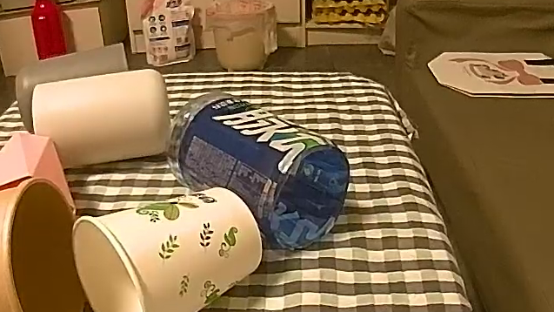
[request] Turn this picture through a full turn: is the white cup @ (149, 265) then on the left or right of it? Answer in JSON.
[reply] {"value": "left"}
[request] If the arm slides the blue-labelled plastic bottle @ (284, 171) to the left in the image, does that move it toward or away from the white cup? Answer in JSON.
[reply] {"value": "toward"}
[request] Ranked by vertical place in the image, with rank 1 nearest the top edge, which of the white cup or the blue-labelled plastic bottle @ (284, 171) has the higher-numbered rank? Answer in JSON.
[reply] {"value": "the white cup"}
